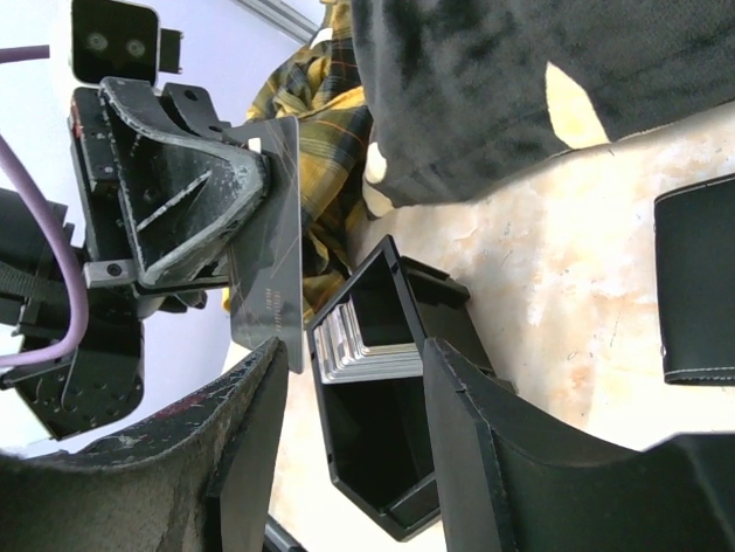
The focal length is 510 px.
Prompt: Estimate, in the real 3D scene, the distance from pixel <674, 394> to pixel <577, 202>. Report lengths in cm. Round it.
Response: roughly 14 centimeters

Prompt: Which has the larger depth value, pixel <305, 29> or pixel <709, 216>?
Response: pixel <305, 29>

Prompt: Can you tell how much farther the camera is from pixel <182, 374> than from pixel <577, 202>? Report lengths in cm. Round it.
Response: roughly 43 centimeters

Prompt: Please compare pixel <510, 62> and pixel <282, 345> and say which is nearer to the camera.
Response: pixel <282, 345>

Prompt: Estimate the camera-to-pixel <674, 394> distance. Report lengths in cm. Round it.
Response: roughly 26 centimeters

